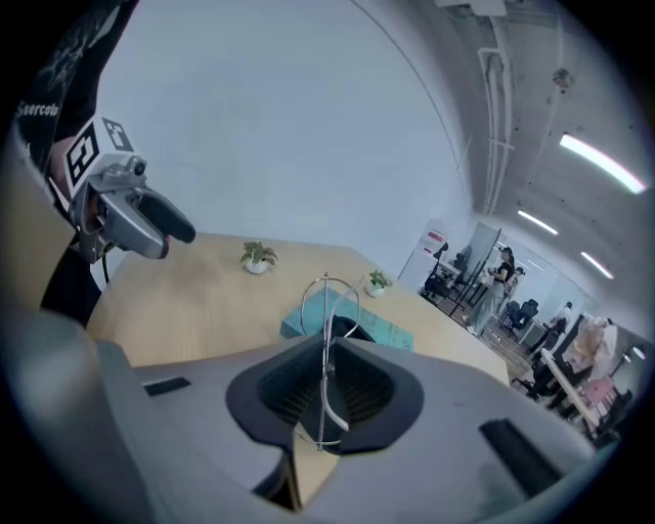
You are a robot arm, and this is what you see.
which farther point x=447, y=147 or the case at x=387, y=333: point x=447, y=147
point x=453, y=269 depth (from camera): 2.47 metres
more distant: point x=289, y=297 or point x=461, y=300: point x=461, y=300
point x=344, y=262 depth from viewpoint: 0.71 metres
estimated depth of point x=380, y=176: 0.91 metres
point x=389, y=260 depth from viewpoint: 1.55 metres
